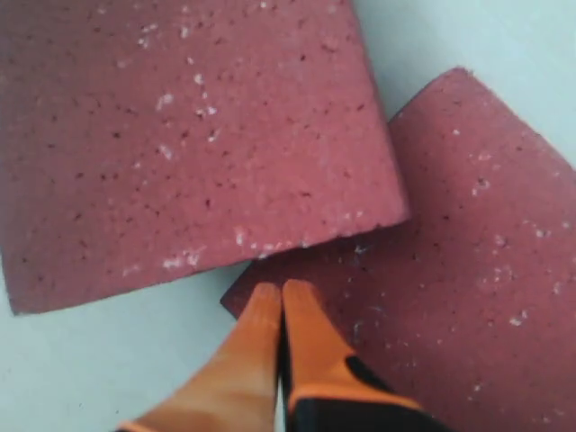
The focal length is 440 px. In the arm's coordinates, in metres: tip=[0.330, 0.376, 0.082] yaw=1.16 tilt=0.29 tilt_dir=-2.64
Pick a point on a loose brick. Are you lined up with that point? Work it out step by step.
Loose brick: at (179, 135)
Going straight down, the gripper lands at: (311, 263)
Error right in the picture: about -0.026 m
Error up in the picture: about 0.048 m
Picture right, in the arm's axes = (cos(yaw), sin(yaw)) = (cos(1.16), sin(1.16)) = (0.399, 0.917)
Picture up, in the arm's axes = (-sin(yaw), cos(yaw)) = (-0.917, 0.399)
Move = error right * picture right + error up * picture up = -0.026 * (0.399, 0.917) + 0.048 * (-0.917, 0.399) = (-0.054, -0.005) m
New position = tip + move = (0.330, 0.376) + (-0.054, -0.005) = (0.276, 0.371) m
Distance to move = sqrt((-0.054)^2 + (-0.005)^2) = 0.054 m
Lined up (within 0.02 m)? 0.054 >= 0.02, so no
